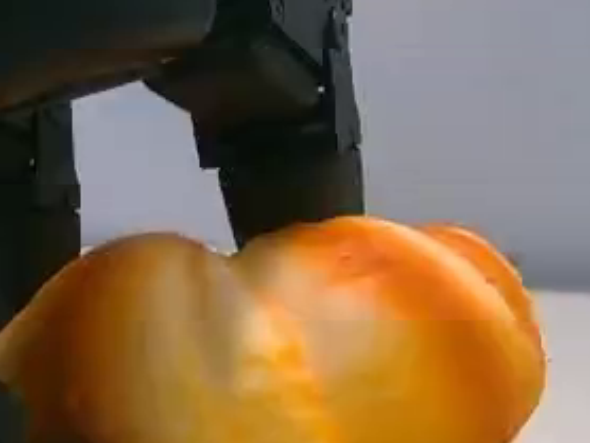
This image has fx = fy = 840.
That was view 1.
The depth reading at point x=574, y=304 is 0.395m.
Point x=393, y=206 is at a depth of 0.418m.
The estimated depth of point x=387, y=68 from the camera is 0.397m.
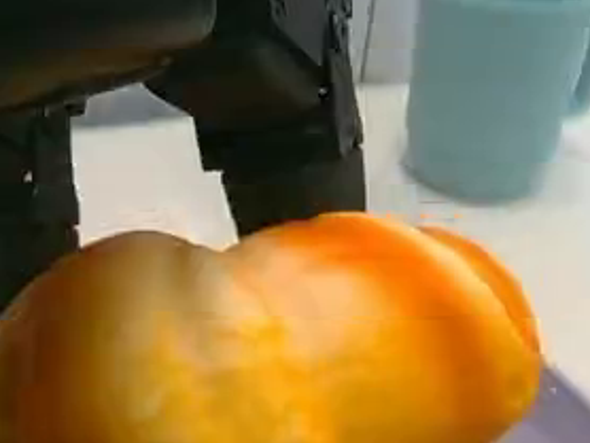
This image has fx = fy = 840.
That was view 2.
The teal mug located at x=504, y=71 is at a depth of 0.343m.
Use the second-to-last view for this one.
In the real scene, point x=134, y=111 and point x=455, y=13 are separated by 0.166m, point to point.
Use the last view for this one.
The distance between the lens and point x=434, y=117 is 0.371m.
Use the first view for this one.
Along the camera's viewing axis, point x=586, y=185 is 0.398m out.
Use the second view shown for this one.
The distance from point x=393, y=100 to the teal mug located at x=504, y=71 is 0.140m.
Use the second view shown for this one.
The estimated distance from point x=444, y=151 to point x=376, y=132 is 0.073m.
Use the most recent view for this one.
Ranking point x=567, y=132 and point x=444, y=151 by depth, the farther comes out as point x=567, y=132.
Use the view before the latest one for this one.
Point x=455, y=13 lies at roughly 0.384m from the camera.
